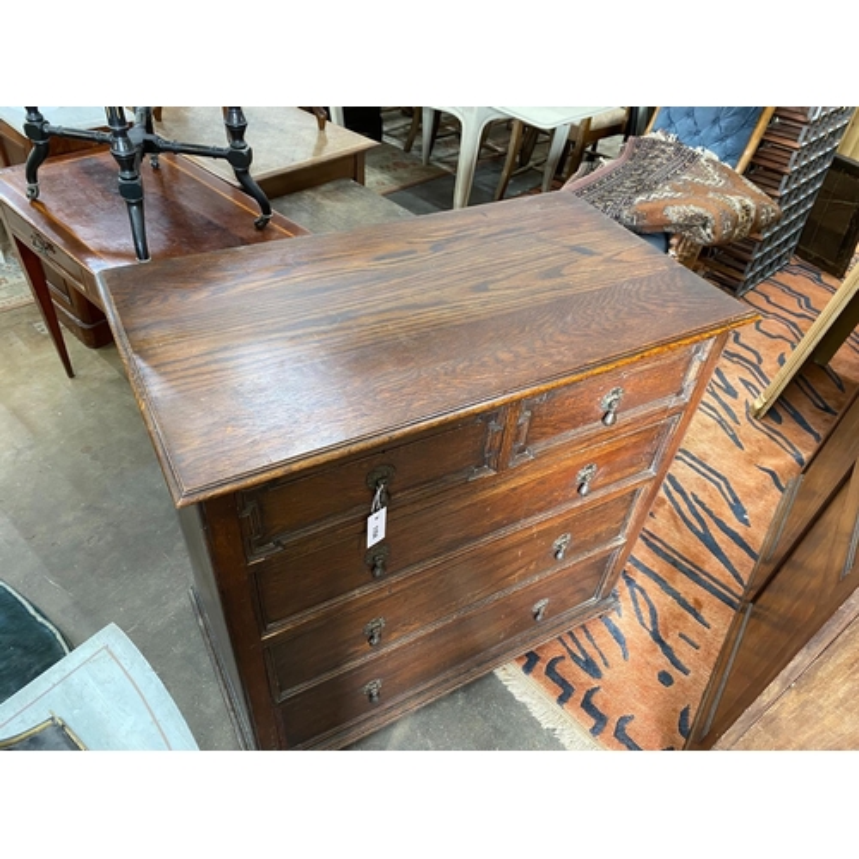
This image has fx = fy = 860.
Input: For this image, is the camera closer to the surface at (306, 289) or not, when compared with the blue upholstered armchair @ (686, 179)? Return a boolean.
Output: True
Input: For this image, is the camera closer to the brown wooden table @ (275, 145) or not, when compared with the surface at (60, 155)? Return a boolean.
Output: False
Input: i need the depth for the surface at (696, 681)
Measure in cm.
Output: 174.3 cm
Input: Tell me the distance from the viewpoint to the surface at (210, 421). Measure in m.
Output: 1.047 m
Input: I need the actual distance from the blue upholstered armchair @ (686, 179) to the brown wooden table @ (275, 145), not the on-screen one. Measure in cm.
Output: 115.3 cm
